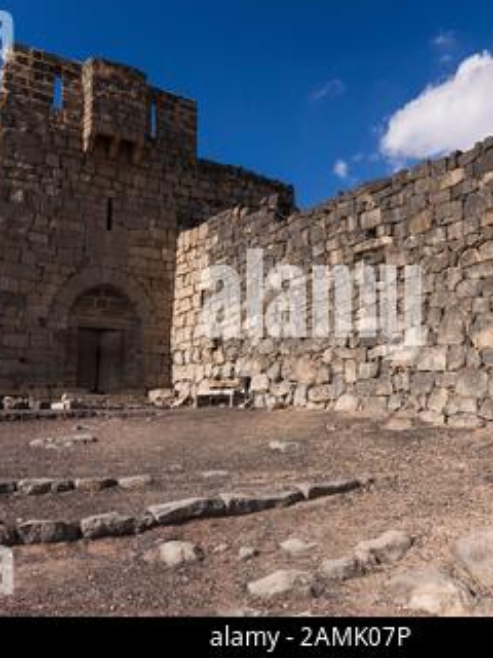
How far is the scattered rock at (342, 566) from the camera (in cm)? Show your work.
Endpoints: (320, 574), (363, 564)
Real size: about 22.5 cm
Apparent size = sqrt((363 - 320)^2 + (574 - 564)^2) = 44 px
Focal length: about 620 px
Distance = focal length * real size / apparent size = 620 * 22.5 / 44 = 317.0 cm
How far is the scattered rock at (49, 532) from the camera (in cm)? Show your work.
Endpoints: (16, 532), (81, 532)
Real size: about 39.1 cm
Apparent size = 81 - 16 = 65 px
Distance = focal length * real size / apparent size = 620 * 39.1 / 65 = 373.0 cm
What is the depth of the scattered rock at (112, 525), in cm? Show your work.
Endpoints: (80, 528), (137, 521)
Real size: about 35.8 cm
Apparent size = sqrt((137 - 80)^2 + (528 - 521)^2) = 57 px
Distance = focal length * real size / apparent size = 620 * 35.8 / 57 = 389.4 cm
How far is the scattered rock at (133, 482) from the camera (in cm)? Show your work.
Endpoints: (118, 484), (154, 479)
Real size: about 29.8 cm
Apparent size = sqrt((154 - 118)^2 + (484 - 479)^2) = 36 px
Distance = focal length * real size / apparent size = 620 * 29.8 / 36 = 513.2 cm
